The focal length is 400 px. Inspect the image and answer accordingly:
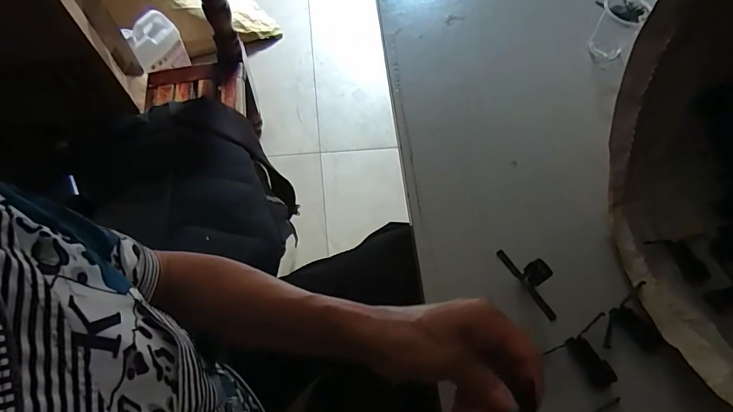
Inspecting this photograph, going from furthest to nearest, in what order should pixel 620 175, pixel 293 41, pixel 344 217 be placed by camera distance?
pixel 293 41
pixel 344 217
pixel 620 175

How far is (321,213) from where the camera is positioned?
42.50 inches

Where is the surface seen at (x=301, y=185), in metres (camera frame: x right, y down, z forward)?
(-0.182, -0.058, 1.126)

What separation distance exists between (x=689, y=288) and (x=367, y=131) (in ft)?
3.056

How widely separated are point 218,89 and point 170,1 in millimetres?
574

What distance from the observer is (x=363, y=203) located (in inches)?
42.13

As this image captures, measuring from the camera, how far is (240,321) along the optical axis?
33.1cm

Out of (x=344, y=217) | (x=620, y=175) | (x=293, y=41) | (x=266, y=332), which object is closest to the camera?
(x=266, y=332)

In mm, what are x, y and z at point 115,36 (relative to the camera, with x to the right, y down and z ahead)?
(-504, -340, 810)

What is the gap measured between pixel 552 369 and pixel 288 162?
3.062ft

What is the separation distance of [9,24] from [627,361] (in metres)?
0.926

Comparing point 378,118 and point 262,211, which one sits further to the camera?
point 378,118

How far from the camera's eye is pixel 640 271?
42.2 cm

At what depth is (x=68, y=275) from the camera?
205mm

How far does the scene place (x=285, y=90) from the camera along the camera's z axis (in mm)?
1316

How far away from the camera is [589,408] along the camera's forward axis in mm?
368

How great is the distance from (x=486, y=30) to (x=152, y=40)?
3.084ft

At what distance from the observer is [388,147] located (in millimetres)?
1195

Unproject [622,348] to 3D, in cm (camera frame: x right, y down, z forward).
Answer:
(25.4, 14.1, 40.1)

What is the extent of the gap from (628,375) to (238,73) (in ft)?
2.907

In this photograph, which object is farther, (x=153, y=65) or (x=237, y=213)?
(x=153, y=65)

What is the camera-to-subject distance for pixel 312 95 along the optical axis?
1295 mm
